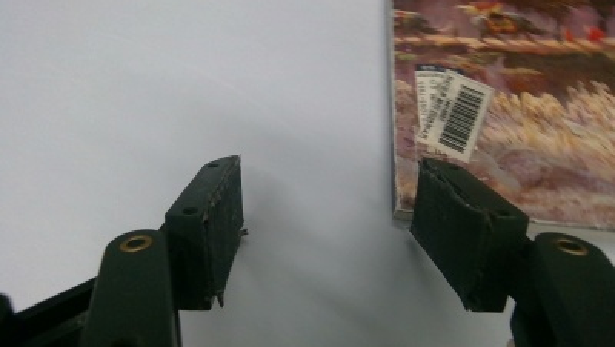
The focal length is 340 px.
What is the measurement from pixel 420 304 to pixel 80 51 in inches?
6.61

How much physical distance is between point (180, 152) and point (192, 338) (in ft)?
0.205

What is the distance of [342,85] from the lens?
0.140m

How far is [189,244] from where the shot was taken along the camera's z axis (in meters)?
0.064

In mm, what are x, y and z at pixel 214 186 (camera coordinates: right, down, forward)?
(-21, 3, 74)

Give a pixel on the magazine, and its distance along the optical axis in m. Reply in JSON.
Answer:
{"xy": [514, 102], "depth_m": 0.132}

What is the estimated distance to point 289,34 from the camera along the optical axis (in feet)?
0.503

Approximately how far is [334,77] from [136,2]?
0.349 ft

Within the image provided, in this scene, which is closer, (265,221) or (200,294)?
(200,294)

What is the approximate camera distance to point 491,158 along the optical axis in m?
0.119

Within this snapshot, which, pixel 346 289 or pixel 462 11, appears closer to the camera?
pixel 346 289

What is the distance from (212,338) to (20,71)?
0.449ft

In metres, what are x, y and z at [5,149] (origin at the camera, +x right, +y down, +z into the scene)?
(-0.110, -0.009, 0.119)

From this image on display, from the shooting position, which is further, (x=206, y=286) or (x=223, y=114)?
(x=223, y=114)

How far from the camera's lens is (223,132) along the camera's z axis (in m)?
0.126

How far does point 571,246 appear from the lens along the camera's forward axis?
6.5cm

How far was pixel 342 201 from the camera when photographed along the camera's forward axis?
0.115 m

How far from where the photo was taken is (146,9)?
0.158 metres
